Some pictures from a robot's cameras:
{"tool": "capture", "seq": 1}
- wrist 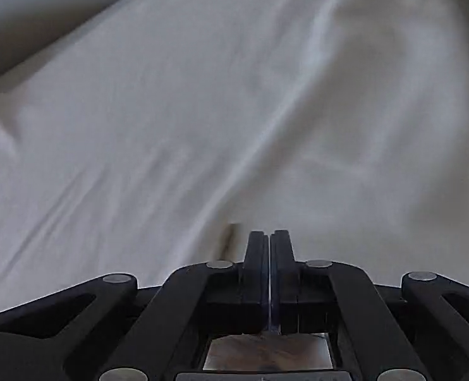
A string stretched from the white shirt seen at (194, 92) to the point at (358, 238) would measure 135 mm.
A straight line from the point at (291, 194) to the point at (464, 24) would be 110 mm long.
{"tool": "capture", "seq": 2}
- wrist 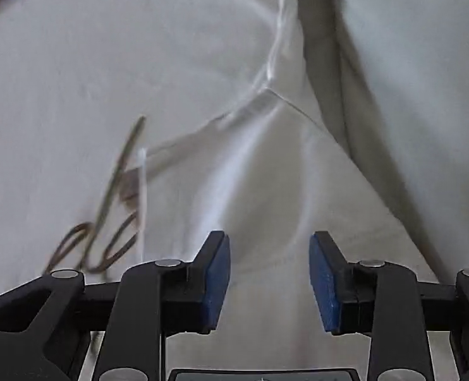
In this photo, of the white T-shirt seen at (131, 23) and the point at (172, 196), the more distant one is the white T-shirt seen at (131, 23).
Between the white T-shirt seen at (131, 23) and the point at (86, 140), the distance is 108 mm.
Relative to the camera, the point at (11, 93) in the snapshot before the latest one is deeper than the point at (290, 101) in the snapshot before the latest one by 212 mm.
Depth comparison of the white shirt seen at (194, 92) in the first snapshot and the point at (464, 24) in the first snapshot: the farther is the white shirt seen at (194, 92) in the first snapshot.
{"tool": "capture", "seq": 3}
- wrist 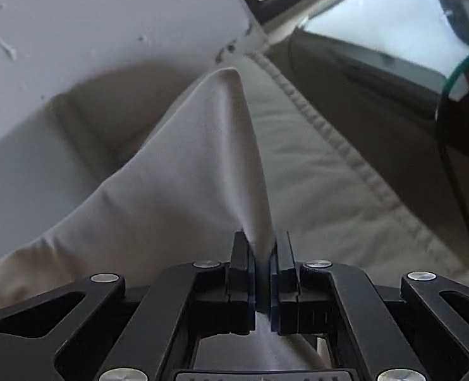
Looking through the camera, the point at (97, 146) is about 755 mm away.
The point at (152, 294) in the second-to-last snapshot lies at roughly 85 mm from the camera.
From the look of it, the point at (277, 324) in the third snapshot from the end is 94 mm from the camera.
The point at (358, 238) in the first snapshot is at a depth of 147 mm.
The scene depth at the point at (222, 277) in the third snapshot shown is 101 mm.
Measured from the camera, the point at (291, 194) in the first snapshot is 175 mm away.
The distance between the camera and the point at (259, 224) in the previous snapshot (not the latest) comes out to 205 mm.
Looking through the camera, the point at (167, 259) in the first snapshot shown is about 189 mm away.
